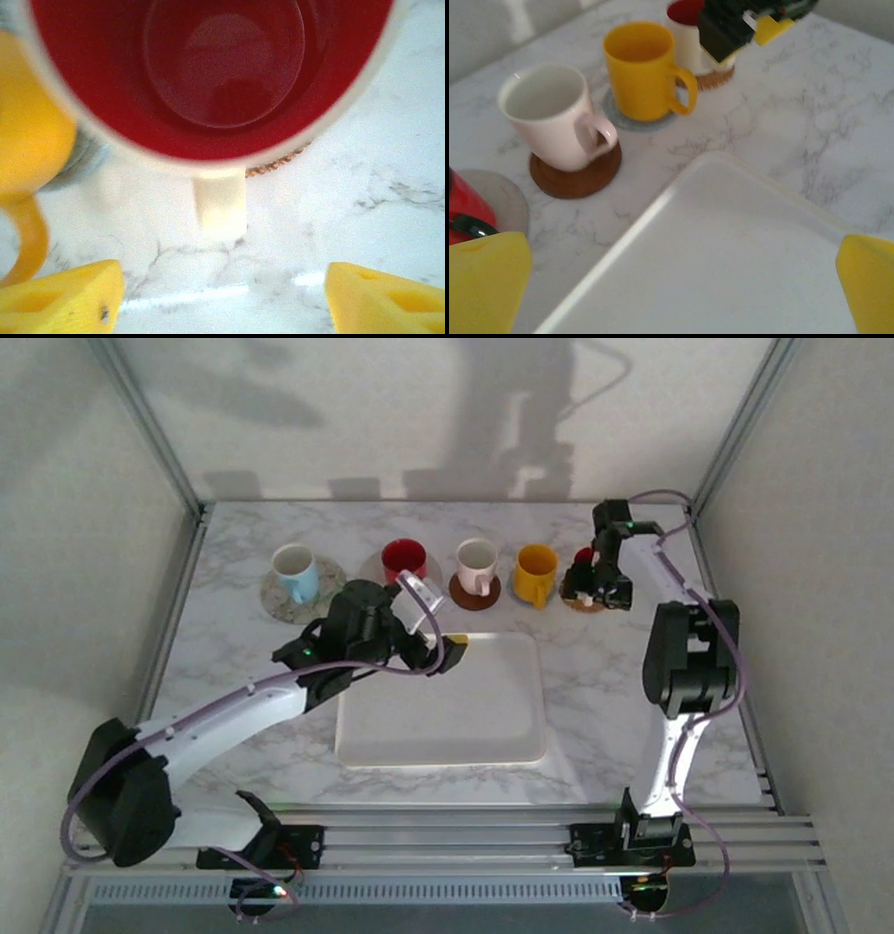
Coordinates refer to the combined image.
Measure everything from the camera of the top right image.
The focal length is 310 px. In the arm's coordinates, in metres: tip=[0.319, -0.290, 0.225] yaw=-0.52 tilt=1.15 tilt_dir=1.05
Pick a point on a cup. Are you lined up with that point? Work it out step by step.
Cup: at (689, 27)
Spot straight below the gripper: (681, 332)
Offset right in the picture ≈ 0.006 m
Offset up in the picture ≈ 0.324 m
Picture right, in the arm's axes = (cos(yaw), sin(yaw)) = (cos(-0.52), sin(-0.52)) = (0.868, -0.497)
Picture up, in the arm's axes = (-sin(yaw), cos(yaw)) = (0.497, 0.868)
Move = offset right × picture right + offset up × picture up = 0.006 × (0.868, -0.497) + 0.324 × (0.497, 0.868) = (0.166, 0.278) m
Goal = tip + move = (0.319, -0.290) + (0.166, 0.278) = (0.485, -0.012) m
Distance to move = √(0.166² + 0.278²) = 0.324 m
Lined up (within 0.02 m)? 0.324 ≥ 0.02, so no
